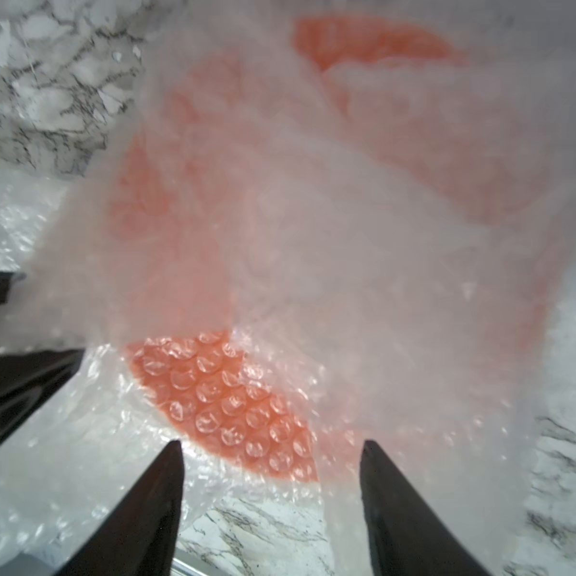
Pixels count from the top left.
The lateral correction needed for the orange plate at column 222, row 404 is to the left.
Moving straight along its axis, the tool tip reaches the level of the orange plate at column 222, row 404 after 2.1 inches.
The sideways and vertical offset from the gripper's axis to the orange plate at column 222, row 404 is 1.0 inches to the left and 1.4 inches down.
